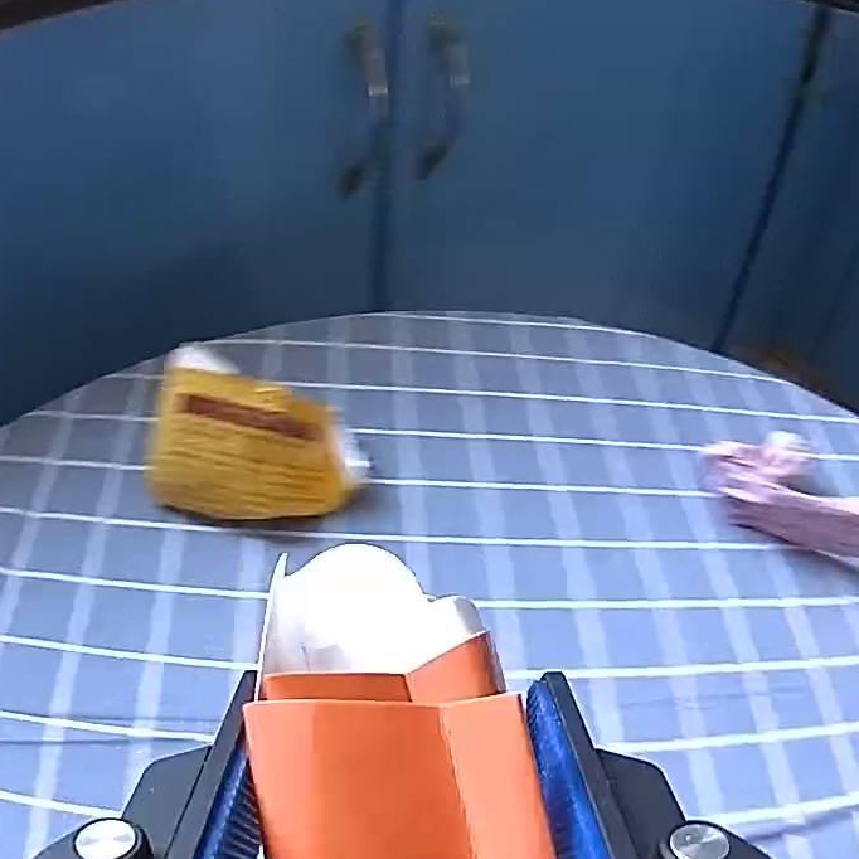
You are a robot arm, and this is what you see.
If the robot picked up the yellow snack wrapper, it would carry it to the orange-and-white paper box located at (x=401, y=802) by moving it to the right in the frame.
Pushing the yellow snack wrapper to the orange-and-white paper box located at (x=401, y=802) moves it, in depth from the camera, closer
Vertical direction in the photo, the orange-and-white paper box located at (x=401, y=802) to the yellow snack wrapper: up.
